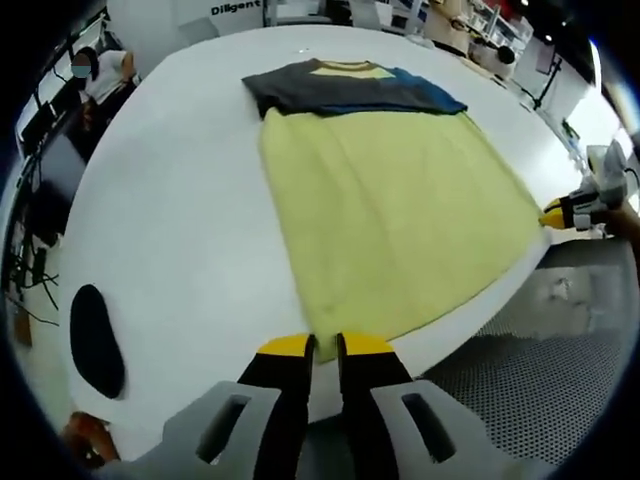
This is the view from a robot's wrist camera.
Question: Find the depth of the white desk at column 171, row 230. (Unit: cm) No need to be exact. Don't use digits.
Answer: Fourteen centimetres

Question: Does the camera see the spot at pixel column 205, row 111 from a shorter distance than the spot at pixel column 264, row 296? True or false?
Answer: False

Question: Less than 30 centimetres from the camera: is that where the spot at pixel column 431, row 283 is? True or false?
Answer: True

